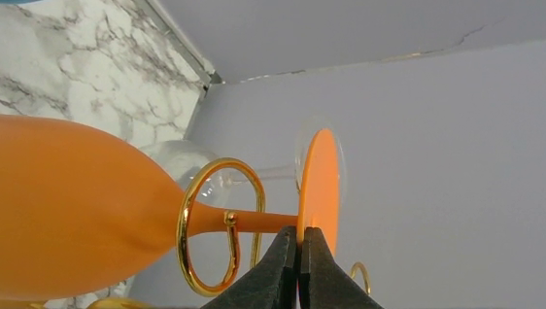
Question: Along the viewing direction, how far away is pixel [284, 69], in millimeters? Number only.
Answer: 700

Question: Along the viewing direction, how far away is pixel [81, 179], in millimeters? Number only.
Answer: 160

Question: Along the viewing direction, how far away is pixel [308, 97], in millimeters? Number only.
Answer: 664

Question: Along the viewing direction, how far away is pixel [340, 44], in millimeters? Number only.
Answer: 621

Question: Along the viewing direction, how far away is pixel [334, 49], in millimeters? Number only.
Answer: 631

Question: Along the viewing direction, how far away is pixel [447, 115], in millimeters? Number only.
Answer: 526

